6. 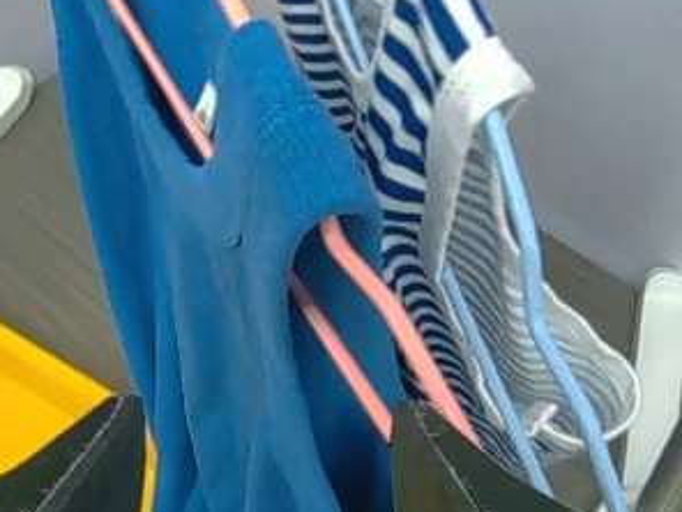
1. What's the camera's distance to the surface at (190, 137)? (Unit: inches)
Approximately 11.7 inches.
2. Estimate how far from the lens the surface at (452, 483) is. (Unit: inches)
Approximately 3.9 inches.
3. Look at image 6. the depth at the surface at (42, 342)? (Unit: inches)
Approximately 25.2 inches.
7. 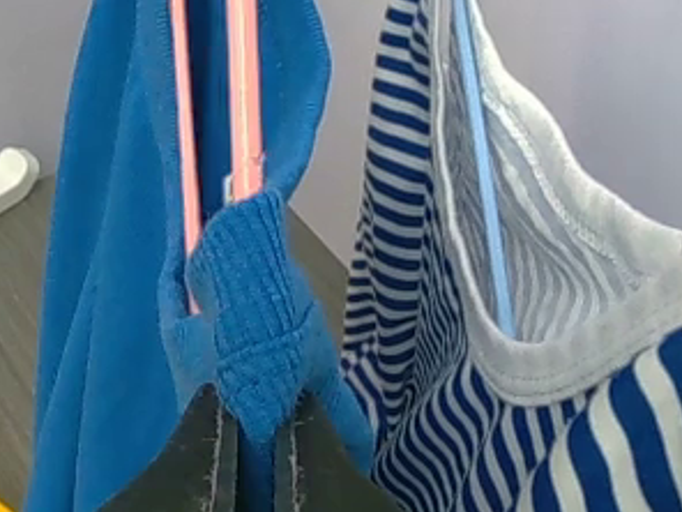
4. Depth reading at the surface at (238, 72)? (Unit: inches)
Approximately 5.3 inches.
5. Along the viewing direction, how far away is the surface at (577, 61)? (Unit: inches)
Approximately 17.7 inches.
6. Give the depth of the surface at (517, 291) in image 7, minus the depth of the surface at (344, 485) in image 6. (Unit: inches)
-4.2 inches.
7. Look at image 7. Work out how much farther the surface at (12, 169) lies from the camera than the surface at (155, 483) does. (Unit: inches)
Approximately 22.1 inches.
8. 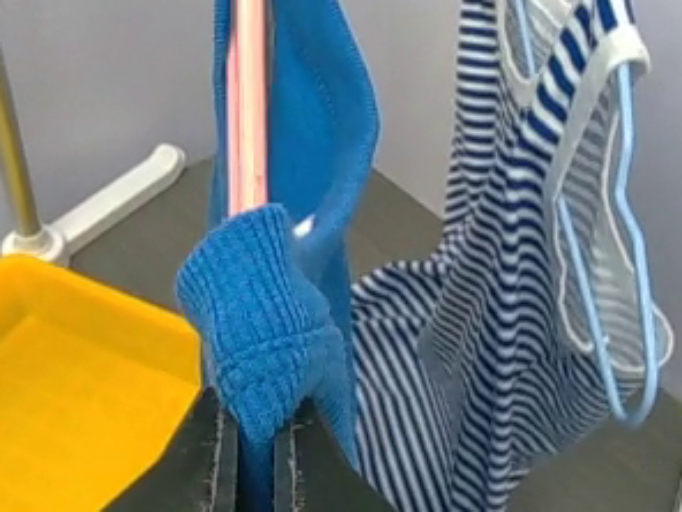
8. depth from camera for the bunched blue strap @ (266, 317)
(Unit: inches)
Approximately 4.9 inches.
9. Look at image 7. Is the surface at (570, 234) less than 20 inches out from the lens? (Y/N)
Y.
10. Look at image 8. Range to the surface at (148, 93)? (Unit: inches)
Approximately 34.5 inches.
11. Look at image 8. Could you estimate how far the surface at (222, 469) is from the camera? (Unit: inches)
Approximately 4.1 inches.
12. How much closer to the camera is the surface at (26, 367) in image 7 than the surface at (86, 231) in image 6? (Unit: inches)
4.8 inches.
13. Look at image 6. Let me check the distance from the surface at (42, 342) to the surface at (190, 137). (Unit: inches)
Approximately 15.6 inches.
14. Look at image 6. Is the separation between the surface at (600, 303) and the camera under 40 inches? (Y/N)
Y.
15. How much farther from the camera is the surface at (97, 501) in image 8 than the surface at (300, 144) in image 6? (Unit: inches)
17.9 inches.
